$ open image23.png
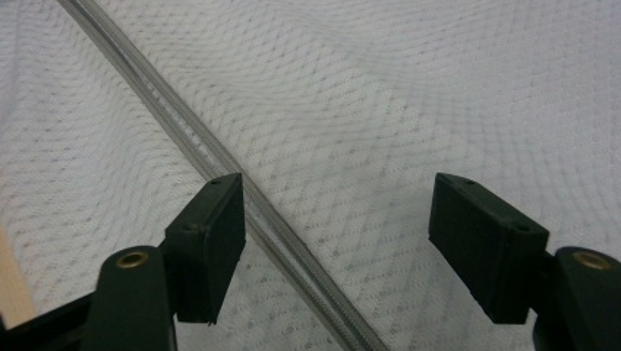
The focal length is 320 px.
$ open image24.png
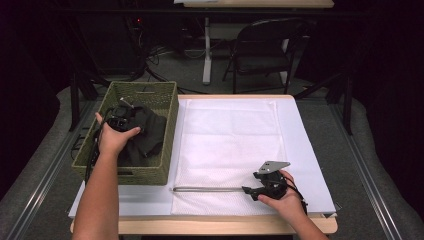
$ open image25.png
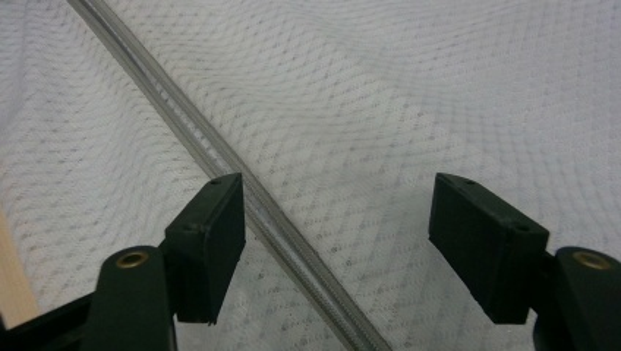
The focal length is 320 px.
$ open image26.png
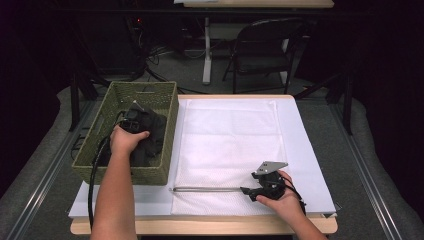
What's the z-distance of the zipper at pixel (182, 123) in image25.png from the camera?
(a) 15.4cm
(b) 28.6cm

a

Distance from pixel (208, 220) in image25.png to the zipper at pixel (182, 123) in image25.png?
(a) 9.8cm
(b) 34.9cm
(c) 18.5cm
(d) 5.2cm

a

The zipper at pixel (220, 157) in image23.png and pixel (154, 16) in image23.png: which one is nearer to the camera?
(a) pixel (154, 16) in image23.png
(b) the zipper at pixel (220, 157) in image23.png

b

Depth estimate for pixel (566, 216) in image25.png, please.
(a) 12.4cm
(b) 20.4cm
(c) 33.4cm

a

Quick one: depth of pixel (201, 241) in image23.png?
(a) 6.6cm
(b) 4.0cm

a

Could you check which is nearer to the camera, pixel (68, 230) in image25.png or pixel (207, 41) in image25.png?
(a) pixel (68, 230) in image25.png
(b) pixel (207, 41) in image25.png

a

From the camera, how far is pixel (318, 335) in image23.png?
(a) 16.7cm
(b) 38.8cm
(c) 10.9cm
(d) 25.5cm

c

